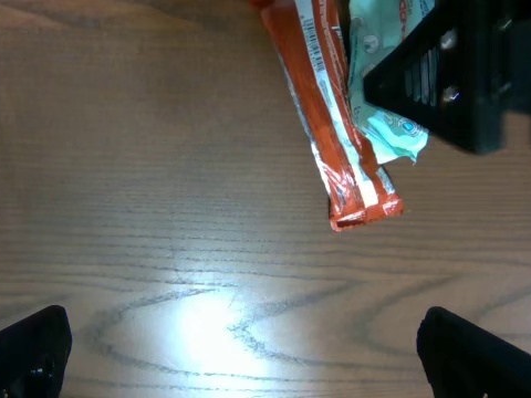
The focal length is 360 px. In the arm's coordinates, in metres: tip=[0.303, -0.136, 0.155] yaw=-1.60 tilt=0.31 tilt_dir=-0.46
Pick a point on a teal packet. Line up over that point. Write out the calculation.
Teal packet: at (384, 18)
Where the gripper would land: (210, 207)
Offset right in the picture ≈ 0.104 m
Offset up in the picture ≈ 0.121 m
Picture right, in the arm's axes = (cos(yaw), sin(yaw)) = (cos(-1.60), sin(-1.60)) = (-0.029, -1.000)
Picture up, in the arm's axes = (-sin(yaw), cos(yaw)) = (1.000, -0.029)
Move = offset right × picture right + offset up × picture up = 0.104 × (-0.029, -1.000) + 0.121 × (1.000, -0.029) = (0.118, -0.108) m
Target = tip + move = (0.303, -0.136) + (0.118, -0.108) = (0.421, -0.244) m
Distance to move = √(0.118² + (-0.108)²) = 0.160 m
Lined up before the move (within 0.02 m)? 0.160 ≥ 0.02, so no
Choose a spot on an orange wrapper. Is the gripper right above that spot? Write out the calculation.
Orange wrapper: at (300, 21)
Where the gripper would land: (210, 207)
Offset right in the picture ≈ 0.053 m
Offset up in the picture ≈ 0.119 m
Picture right, in the arm's axes = (cos(yaw), sin(yaw)) = (cos(-1.60), sin(-1.60)) = (-0.029, -1.000)
Picture up, in the arm's axes = (-sin(yaw), cos(yaw)) = (1.000, -0.029)
Move = offset right × picture right + offset up × picture up = 0.053 × (-0.029, -1.000) + 0.119 × (1.000, -0.029) = (0.117, -0.056) m
Target = tip + move = (0.303, -0.136) + (0.117, -0.056) = (0.420, -0.192) m
Distance to move = √(0.117² + (-0.056)²) = 0.130 m
Lined up (within 0.02 m)? 0.130 ≥ 0.02, so no
